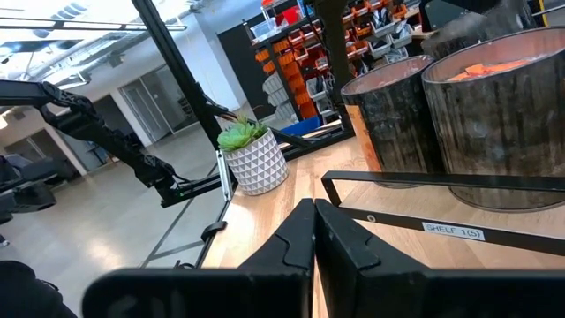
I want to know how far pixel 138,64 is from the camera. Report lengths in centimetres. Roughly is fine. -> 538
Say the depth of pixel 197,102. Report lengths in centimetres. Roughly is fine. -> 77
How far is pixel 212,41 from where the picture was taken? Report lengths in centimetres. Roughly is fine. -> 513
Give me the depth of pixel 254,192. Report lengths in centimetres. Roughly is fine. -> 70
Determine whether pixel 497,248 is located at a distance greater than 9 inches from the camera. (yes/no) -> yes
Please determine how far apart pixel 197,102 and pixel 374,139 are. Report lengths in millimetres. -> 631
